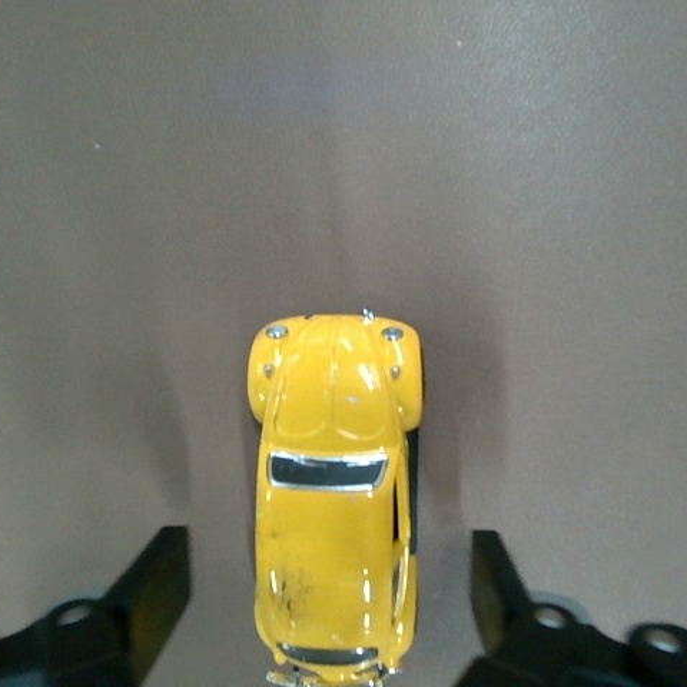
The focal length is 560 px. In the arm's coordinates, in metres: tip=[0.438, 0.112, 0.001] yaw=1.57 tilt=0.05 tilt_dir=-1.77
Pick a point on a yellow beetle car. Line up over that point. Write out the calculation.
Yellow beetle car: at (335, 500)
Going straight down, the gripper lands at: (334, 547)
Gap right in the image ≈ 0.004 m
Gap up in the image ≈ 0.028 m
Image right, in the arm's axes = (cos(yaw), sin(yaw)) = (cos(1.57), sin(1.57)) = (0.001, 1.000)
Image up, in the arm's axes = (-sin(yaw), cos(yaw)) = (-1.000, 0.001)
Move = gap right · image right + gap up · image up = 0.004 · (0.001, 1.000) + 0.028 · (-1.000, 0.001) = (-0.028, 0.004) m
Goal = tip + move = (0.438, 0.112) + (-0.028, 0.004) = (0.410, 0.116) m
Length of the move = √((-0.028)² + 0.004²) = 0.028 m
Lined up to begin with (within 0.02 m)? 0.028 ≥ 0.02, so no
